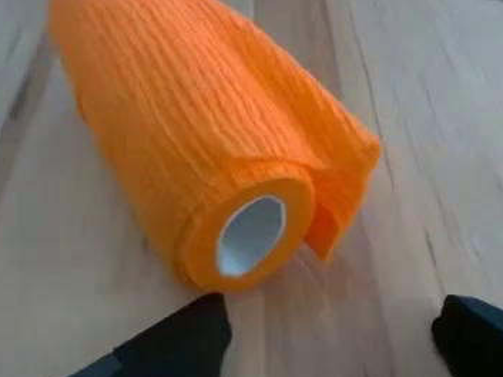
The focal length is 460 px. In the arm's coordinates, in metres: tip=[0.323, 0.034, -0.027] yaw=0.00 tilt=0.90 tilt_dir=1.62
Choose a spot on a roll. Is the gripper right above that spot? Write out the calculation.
Roll: pixel (241, 155)
Where the gripper would land: (340, 312)
Gap right in the image ≈ -0.017 m
Gap up in the image ≈ 0.010 m
Image right, in the arm's axes = (cos(yaw), sin(yaw)) = (cos(0.00), sin(0.00)) = (1.000, 0.000)
Image up, in the arm's axes = (-sin(yaw), cos(yaw)) = (0.000, 1.000)
Move = gap right × image right + gap up × image up = -0.017 × (1.000, 0.000) + 0.010 × (0.000, 1.000) = (-0.017, 0.010) m
Goal = tip + move = (0.323, 0.034) + (-0.017, 0.010) = (0.306, 0.044) m
Distance to move = √((-0.017)² + 0.010²) = 0.01972 m
Lined up (within 0.02 m)? 0.01972 < 0.02, so yes
